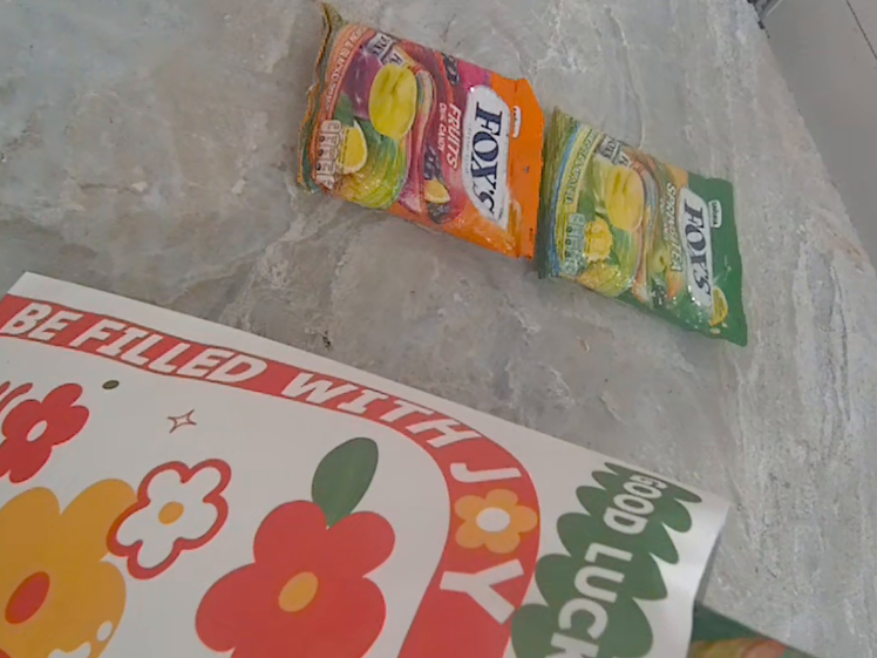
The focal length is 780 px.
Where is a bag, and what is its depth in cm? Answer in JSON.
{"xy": [419, 136], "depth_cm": 48.8}
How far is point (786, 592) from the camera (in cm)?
52.3
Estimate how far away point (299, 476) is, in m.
0.196
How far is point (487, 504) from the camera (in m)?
0.187
